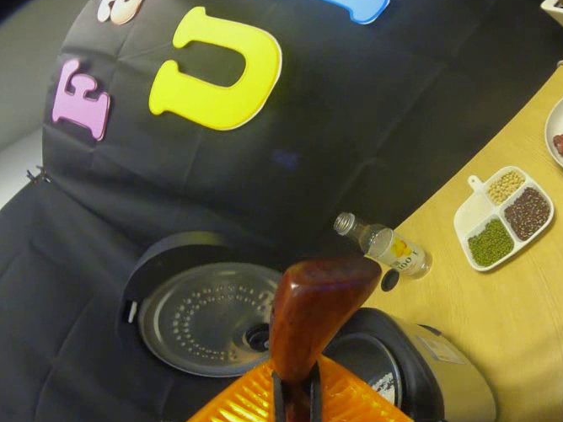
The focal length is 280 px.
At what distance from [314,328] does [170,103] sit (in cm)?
72.1

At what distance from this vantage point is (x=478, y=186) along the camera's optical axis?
41.5 cm

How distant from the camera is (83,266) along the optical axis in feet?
2.514

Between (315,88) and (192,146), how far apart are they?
1.172 ft

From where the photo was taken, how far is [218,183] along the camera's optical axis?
0.713 metres

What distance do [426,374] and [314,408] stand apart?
14.1cm

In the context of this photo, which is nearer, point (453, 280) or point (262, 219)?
point (453, 280)

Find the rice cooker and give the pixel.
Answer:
(397, 371)

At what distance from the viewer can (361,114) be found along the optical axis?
0.547 metres

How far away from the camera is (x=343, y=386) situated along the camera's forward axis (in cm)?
9.0

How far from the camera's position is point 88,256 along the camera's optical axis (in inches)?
31.52

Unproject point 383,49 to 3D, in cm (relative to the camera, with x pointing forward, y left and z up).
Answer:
(44.9, -21.1, 41.1)

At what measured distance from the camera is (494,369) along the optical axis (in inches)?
7.74

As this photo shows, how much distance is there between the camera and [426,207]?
0.589 m

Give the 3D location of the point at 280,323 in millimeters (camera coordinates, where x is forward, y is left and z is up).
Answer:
(87, 1, -45)

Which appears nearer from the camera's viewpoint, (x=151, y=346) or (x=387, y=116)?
(x=151, y=346)

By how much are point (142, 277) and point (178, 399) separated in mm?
690

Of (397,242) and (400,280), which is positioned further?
(400,280)
